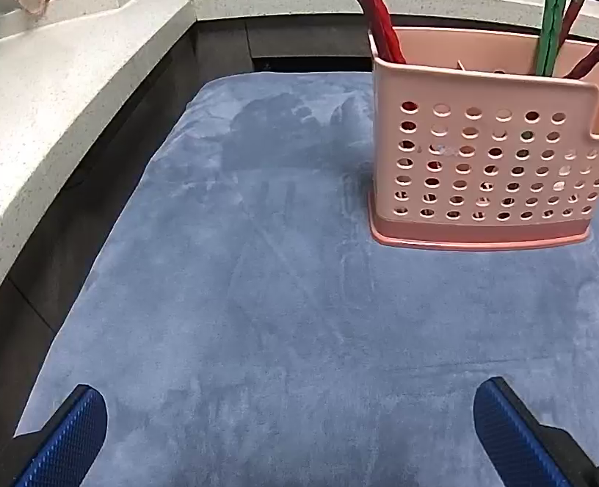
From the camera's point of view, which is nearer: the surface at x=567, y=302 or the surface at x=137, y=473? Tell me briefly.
The surface at x=137, y=473 is in front.
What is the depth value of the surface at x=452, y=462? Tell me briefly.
I'd say 228 mm.
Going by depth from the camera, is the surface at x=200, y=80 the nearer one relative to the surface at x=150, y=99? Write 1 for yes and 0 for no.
0
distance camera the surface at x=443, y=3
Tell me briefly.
That's 577 mm.
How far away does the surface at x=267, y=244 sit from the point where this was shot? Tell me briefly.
347 mm or so.
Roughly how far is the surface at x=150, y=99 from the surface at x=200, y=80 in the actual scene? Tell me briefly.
~194 mm
